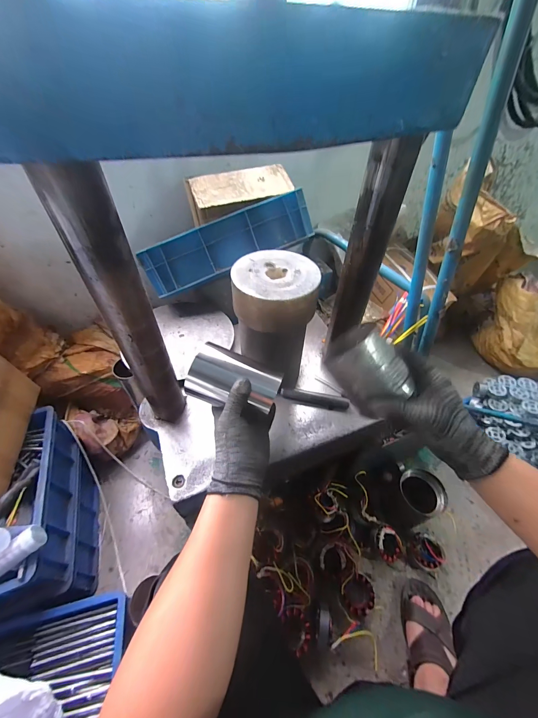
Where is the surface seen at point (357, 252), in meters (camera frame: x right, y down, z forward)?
(0.147, -0.177, 0.477)

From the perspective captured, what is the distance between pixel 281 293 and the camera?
1.424 feet

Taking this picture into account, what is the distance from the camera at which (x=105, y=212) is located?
30.0 cm

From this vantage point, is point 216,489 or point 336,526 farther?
point 336,526

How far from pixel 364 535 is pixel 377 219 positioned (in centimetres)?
79.5

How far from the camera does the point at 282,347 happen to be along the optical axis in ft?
1.73

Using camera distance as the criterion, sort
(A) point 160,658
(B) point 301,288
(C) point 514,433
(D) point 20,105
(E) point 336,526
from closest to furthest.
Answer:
(D) point 20,105 → (A) point 160,658 → (B) point 301,288 → (E) point 336,526 → (C) point 514,433

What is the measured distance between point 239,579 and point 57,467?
671 millimetres

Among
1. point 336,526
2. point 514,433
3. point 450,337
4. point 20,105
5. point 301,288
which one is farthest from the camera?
point 450,337

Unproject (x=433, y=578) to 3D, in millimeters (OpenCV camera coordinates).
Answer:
(445, 596, 776)

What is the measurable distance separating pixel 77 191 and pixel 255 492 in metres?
0.38

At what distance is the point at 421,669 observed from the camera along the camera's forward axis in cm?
60.7

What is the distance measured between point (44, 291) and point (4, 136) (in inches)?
35.97

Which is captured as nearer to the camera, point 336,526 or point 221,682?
point 221,682

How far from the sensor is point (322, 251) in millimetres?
1069

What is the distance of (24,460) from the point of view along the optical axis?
28.57 inches

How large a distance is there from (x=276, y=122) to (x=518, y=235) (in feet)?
3.53

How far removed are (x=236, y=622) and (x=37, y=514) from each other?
1.731 ft

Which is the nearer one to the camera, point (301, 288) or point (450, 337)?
point (301, 288)

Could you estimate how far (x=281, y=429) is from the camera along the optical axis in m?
0.56

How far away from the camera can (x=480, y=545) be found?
83.6 cm

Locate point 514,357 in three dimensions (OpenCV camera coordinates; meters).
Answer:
(0.971, -0.007, 1.132)

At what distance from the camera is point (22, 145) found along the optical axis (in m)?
0.23
